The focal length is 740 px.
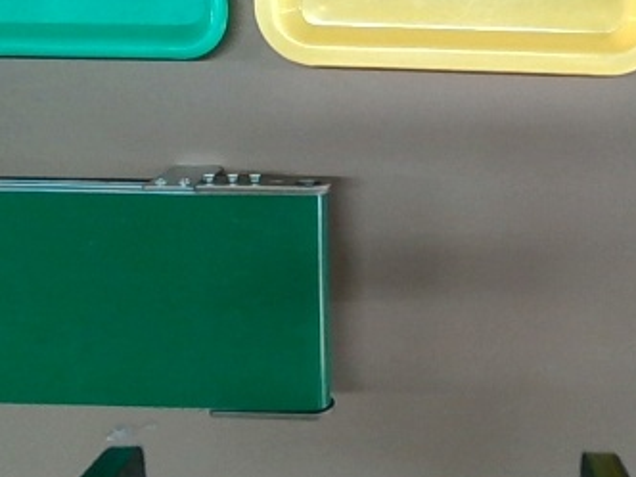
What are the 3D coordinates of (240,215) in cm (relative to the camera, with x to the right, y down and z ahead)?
(-4.7, -1.5, 47.3)

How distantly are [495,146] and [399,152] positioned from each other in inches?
2.62

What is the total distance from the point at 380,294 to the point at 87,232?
8.02 inches

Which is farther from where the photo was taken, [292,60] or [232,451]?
[232,451]

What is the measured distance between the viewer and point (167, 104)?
530mm

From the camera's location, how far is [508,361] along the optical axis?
548 millimetres

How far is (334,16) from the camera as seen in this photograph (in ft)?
1.617

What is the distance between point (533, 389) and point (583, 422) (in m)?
0.048

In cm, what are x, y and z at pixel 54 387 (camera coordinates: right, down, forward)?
(-17.4, 9.9, 52.8)

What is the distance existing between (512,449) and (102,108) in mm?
396

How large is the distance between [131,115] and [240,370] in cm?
19.3

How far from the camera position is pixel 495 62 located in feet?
1.521

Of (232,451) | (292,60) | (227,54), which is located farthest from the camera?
(232,451)

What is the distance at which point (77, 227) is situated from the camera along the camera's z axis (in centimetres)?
49.1

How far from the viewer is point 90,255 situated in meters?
0.496

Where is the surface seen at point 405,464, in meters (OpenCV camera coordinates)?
(0.069, 0.178, 0.588)

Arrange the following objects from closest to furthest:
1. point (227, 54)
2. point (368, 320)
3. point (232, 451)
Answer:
point (227, 54)
point (368, 320)
point (232, 451)

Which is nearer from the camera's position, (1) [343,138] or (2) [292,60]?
(2) [292,60]

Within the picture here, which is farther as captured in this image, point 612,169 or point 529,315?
point 529,315

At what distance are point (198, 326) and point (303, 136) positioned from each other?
146 millimetres

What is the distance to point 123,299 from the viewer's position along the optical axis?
0.502m

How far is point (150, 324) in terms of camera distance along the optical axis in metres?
0.505

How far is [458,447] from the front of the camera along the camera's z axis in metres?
0.576
